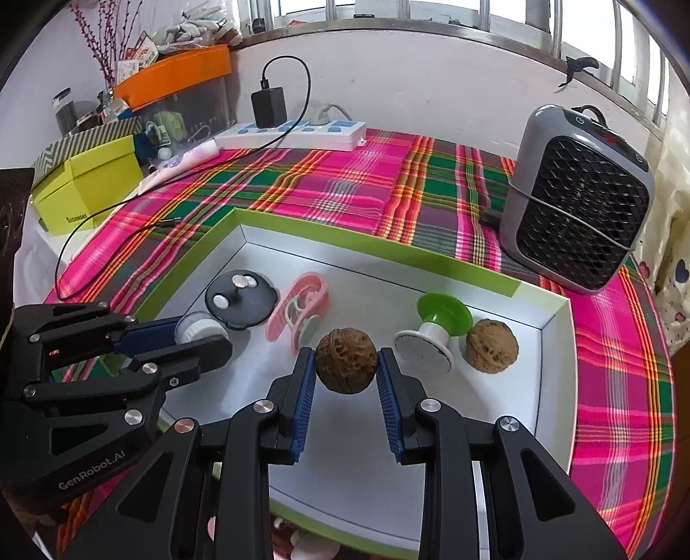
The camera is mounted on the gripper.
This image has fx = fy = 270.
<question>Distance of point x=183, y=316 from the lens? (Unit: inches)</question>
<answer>4.9 in</answer>
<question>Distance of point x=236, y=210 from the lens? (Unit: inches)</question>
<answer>7.2 in</answer>
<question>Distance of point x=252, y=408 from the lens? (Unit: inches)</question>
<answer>3.0 in</answer>
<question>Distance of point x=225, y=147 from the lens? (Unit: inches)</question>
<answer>14.6 in</answer>
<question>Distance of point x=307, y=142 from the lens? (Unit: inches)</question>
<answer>13.1 in</answer>
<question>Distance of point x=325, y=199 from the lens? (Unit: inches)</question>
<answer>9.6 in</answer>
